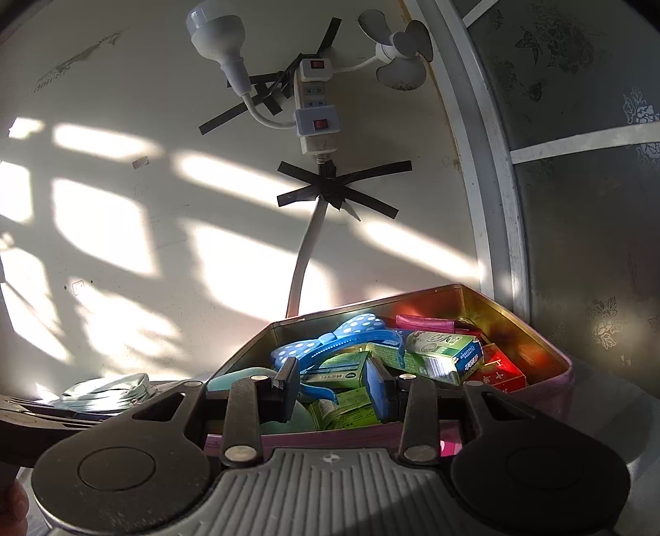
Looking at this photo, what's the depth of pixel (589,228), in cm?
30.5 cm

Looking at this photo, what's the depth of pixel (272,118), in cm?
43.7 cm

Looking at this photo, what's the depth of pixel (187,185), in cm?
43.5 cm

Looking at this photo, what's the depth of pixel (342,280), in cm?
50.4 cm

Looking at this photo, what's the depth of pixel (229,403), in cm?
7.8 cm

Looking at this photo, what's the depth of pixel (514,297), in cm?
50.7 cm

